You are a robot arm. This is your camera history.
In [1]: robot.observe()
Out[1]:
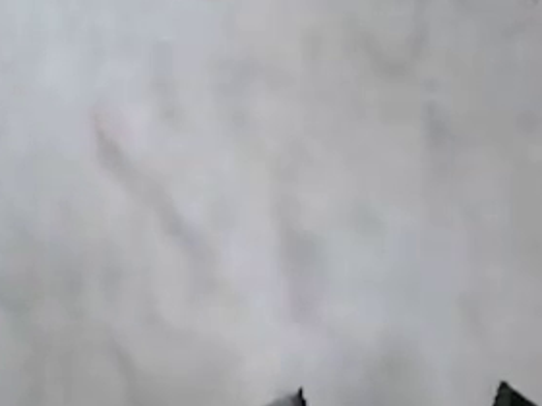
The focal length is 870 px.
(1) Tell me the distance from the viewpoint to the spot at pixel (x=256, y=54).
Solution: Its depth is about 18.7 centimetres.
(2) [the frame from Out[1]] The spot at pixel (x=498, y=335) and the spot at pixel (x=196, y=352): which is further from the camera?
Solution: The spot at pixel (x=196, y=352) is the more distant one.
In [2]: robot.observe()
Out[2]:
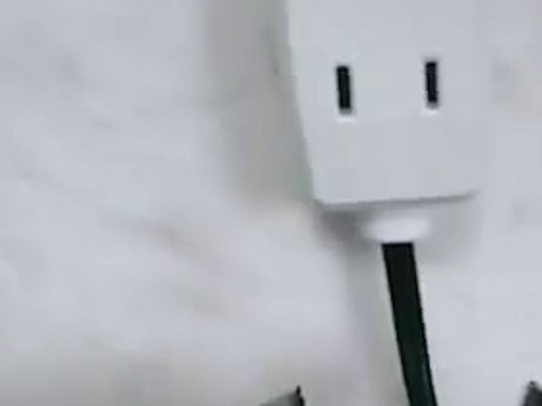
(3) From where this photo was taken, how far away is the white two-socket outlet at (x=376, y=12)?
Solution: Around 13.0 centimetres.
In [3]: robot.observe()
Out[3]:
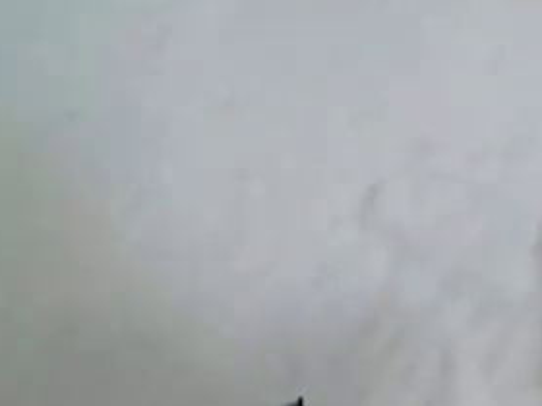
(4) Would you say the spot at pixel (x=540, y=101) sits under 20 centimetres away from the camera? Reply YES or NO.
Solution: NO
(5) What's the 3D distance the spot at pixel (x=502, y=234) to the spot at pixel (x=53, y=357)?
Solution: My estimate is 12.3 centimetres.
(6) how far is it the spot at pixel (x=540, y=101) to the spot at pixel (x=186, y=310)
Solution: About 12.2 centimetres apart.
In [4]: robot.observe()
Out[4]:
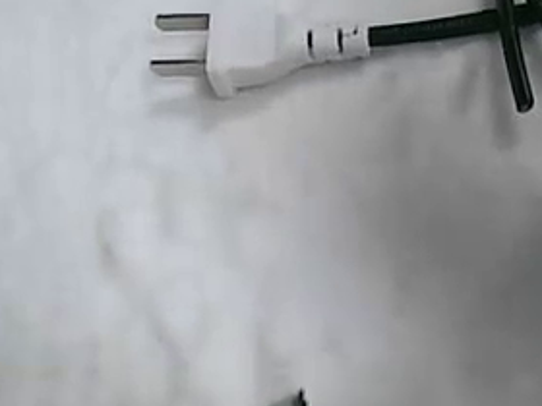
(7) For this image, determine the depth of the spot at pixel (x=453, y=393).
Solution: Around 17.5 centimetres.
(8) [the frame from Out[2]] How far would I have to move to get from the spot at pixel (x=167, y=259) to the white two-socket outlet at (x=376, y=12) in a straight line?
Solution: Roughly 5.7 centimetres in a straight line.
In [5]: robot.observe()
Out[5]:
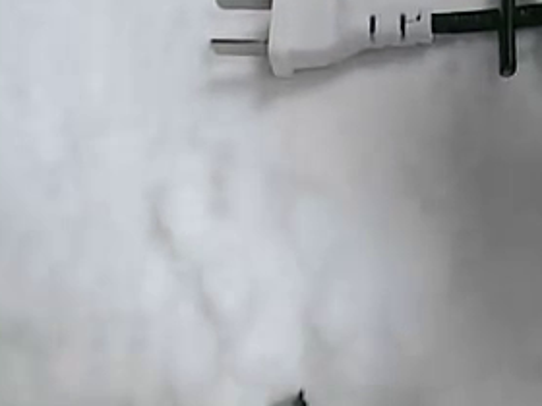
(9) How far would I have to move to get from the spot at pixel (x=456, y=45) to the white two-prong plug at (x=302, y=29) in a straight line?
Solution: Estimated: 3.6 centimetres.
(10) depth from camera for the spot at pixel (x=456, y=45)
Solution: Somewhere near 20.6 centimetres.
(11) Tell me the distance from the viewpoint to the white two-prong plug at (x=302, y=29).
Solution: About 20.9 centimetres from the camera.
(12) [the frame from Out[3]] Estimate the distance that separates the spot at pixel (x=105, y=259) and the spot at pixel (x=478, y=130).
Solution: Around 11.3 centimetres.
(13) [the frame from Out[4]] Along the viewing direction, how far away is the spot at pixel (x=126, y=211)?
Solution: I'd say 21.7 centimetres.
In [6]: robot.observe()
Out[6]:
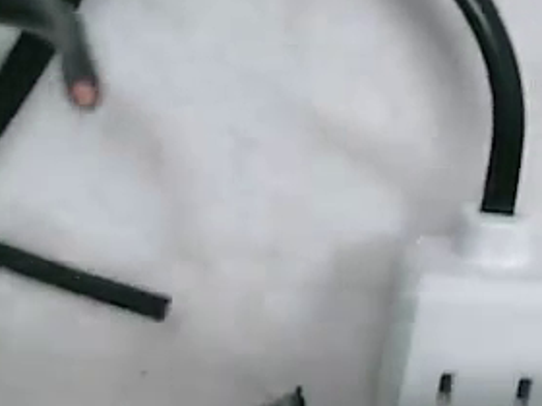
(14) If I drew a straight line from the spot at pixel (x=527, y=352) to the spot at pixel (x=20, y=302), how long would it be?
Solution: approx 8.6 centimetres
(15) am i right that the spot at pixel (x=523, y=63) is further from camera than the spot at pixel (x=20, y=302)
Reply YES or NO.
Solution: NO
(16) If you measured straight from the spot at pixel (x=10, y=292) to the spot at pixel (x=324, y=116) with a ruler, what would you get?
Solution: Best guess: 6.2 centimetres.
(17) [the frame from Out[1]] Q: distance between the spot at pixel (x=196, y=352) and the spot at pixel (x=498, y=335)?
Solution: I get 6.1 centimetres.
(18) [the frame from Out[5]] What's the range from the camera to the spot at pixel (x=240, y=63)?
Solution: Looks like 22.3 centimetres.
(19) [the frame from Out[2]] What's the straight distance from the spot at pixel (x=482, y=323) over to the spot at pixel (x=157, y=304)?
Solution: Estimated: 5.9 centimetres.
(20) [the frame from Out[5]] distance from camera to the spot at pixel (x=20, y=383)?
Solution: 20.9 centimetres, roughly.
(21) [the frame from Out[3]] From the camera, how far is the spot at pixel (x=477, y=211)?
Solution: Maybe 24.0 centimetres.
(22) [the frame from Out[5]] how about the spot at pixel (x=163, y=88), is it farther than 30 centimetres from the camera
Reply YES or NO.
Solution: NO
